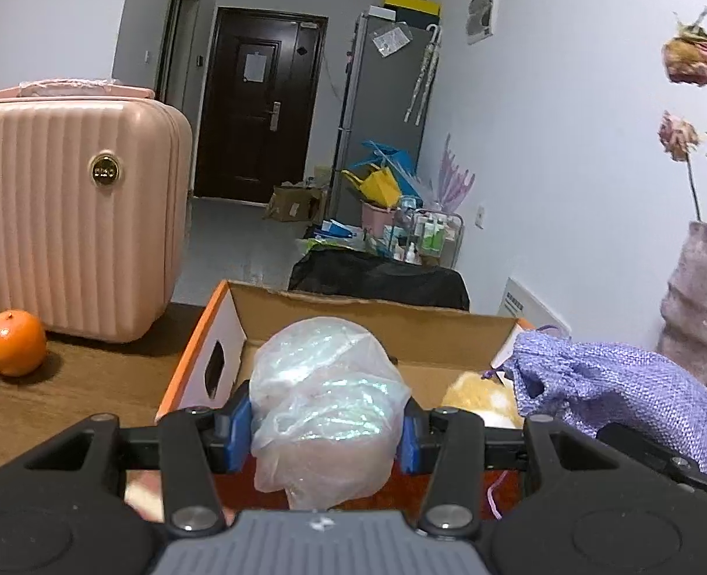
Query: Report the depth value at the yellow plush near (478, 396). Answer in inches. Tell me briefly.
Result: Measured from the camera, the yellow plush near (478, 396) is 12.9in away.
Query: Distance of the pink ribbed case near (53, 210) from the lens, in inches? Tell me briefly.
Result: The camera is separated from the pink ribbed case near (53, 210) by 12.3in.
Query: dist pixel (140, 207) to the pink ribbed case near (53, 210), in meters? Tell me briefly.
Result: The pink ribbed case near (53, 210) lies at a distance from pixel (140, 207) of about 0.086m.
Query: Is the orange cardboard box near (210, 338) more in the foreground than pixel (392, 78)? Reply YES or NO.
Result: YES.
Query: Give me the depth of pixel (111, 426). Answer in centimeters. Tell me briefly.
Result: In camera coordinates, pixel (111, 426) has a depth of 8.5cm.
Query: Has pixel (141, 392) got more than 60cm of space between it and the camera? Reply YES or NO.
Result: NO.
